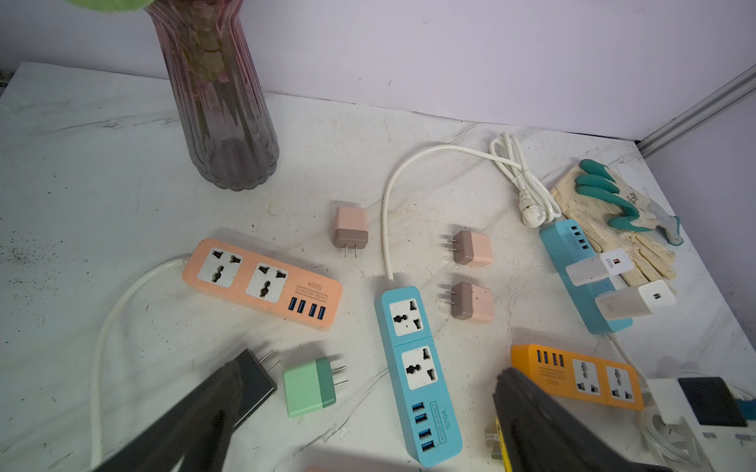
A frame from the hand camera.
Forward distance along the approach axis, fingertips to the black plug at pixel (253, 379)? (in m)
0.100 m
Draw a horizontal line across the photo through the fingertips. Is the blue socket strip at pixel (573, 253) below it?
no
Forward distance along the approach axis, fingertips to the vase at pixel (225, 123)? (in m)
0.225 m
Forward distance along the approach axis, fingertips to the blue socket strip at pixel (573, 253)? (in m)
0.279 m
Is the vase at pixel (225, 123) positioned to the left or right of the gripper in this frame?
left
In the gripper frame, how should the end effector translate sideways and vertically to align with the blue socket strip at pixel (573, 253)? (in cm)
right 30.3 cm; down 11.8 cm
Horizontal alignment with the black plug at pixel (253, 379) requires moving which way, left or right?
left
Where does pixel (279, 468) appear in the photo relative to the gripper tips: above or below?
below
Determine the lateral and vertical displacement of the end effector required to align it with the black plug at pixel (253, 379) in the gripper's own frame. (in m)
left 0.110 m; down 0.137 m
